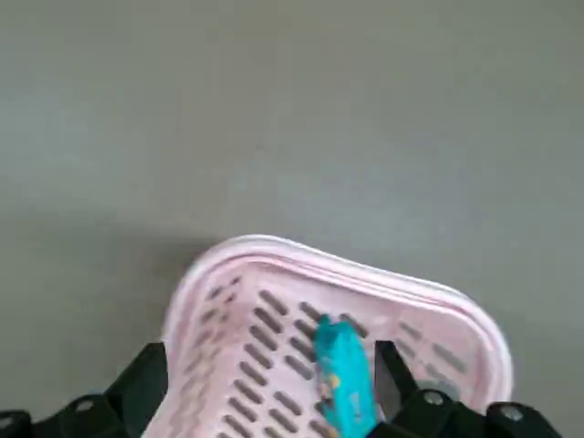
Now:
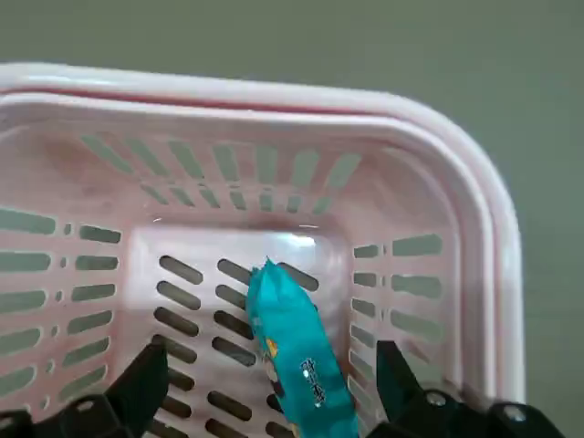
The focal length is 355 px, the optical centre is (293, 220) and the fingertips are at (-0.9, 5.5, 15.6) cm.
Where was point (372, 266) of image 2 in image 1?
[413, 344]
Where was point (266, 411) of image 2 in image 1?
[314, 412]
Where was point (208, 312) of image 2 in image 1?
[287, 336]
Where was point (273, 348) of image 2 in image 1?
[339, 382]
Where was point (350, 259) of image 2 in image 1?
[395, 324]
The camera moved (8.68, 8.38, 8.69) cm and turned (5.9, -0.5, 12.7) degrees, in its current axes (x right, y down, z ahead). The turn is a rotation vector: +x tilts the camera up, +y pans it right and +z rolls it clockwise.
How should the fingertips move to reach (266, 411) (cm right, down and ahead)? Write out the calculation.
Same point in image 1: (314, 412)
Lens distortion: small
Corrected for the turn = (314, 412) rotated by (-5.9, 0.5, -12.7) degrees = (367, 452)
Shift in x = 367 - 266 = 101 px
Pixels from centre = 367 - 293 = 74 px
Depth = (focal length × move right - pixels from centre × move ahead) / shift = (355 × 8.68 - 74 × 8.69) / 101 = (3081.4 - 643.06) / 101 = 2438.34 / 101 = 24.1 cm
Right of the camera = (x - centre x) × depth / focal length = (266 - 293) × 24.1 / 355 = -1.8 cm
Down from the camera = (y - centre y) × depth / focal length = (411 - 220) × 24.1 / 355 = 13.0 cm
From the fingertips = (right, down, depth) - fingertips = (-1.8, 13.0, 24.1) - (-0.9, 5.5, 15.6) = (-0.9, 7.5, 8.5) cm
Between the fingers? no
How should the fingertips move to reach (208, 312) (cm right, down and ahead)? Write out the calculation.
Same point in image 1: (287, 336)
Lens distortion: small
Corrected for the turn = (287, 336) rotated by (-5.9, 0.5, -12.7) degrees = (321, 376)
Shift in x = 321 - 208 = 113 px
Pixels from centre = 321 - 293 = 28 px
Depth = (focal length × move right - pixels from centre × move ahead) / shift = (355 × 8.68 - 28 × 8.69) / 113 = (3081.4 - 243.32) / 113 = 2838.08 / 113 = 25.1 cm
Right of the camera = (x - centre x) × depth / focal length = (208 - 293) × 25.1 / 355 = -6.0 cm
Down from the camera = (y - centre y) × depth / focal length = (312 - 220) × 25.1 / 355 = 6.5 cm
From the fingertips = (right, down, depth) - fingertips = (-6.0, 6.5, 25.1) - (-0.9, 5.5, 15.6) = (-5.1, 1.0, 9.5) cm
Between the fingers? no
